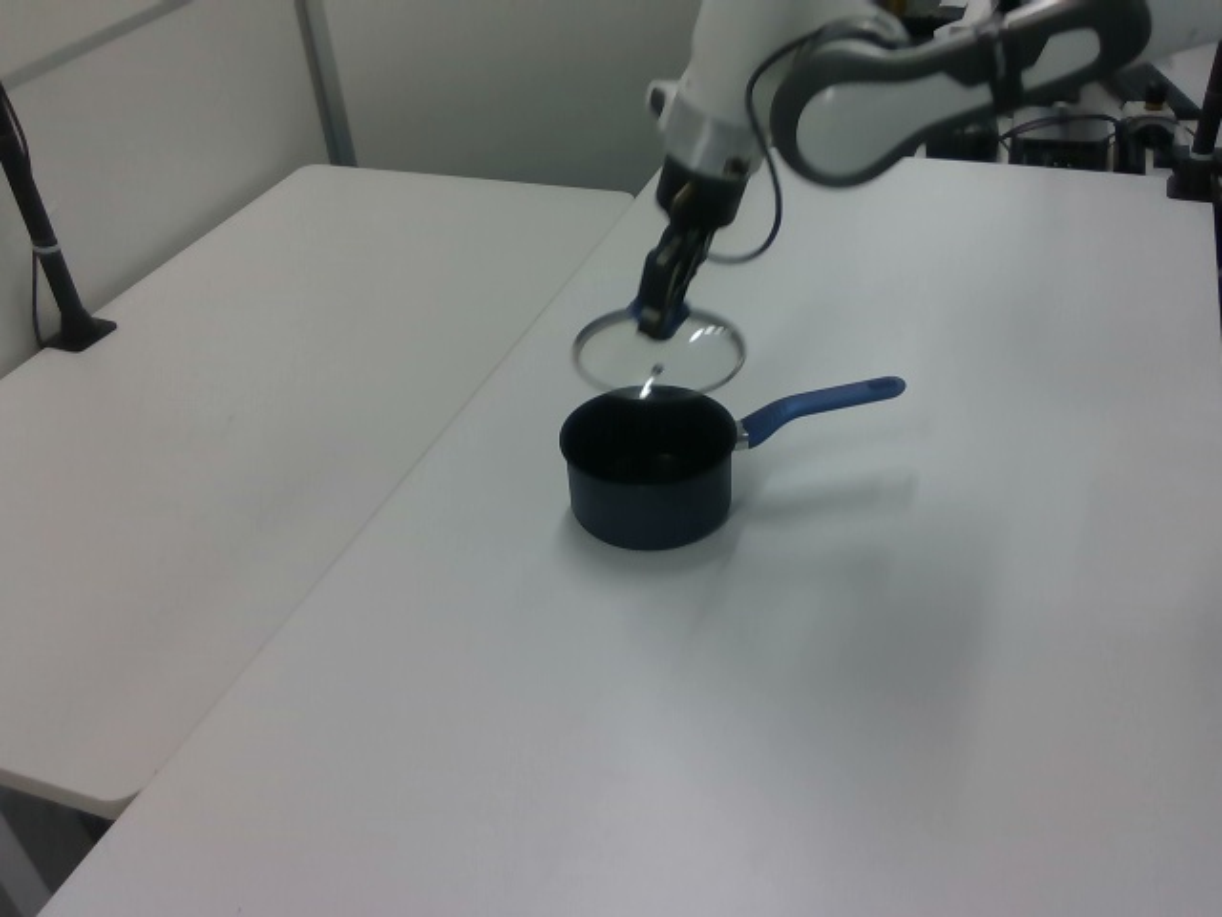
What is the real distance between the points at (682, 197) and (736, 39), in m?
0.144
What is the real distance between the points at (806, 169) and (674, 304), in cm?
28.8
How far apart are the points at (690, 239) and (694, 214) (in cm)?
2.9
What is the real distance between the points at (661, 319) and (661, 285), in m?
0.061
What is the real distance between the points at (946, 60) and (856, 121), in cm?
7.1
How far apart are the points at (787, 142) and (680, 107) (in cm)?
13.4
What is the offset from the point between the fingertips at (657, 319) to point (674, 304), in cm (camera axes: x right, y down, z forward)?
1.7, -1.7, 1.6
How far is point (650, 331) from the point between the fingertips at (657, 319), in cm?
4.3
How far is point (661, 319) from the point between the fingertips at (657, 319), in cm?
4.3
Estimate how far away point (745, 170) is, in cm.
95.2
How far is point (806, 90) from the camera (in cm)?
82.5
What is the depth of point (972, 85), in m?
0.803
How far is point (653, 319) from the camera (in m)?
1.061
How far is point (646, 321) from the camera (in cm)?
106.6
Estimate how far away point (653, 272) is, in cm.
100.3
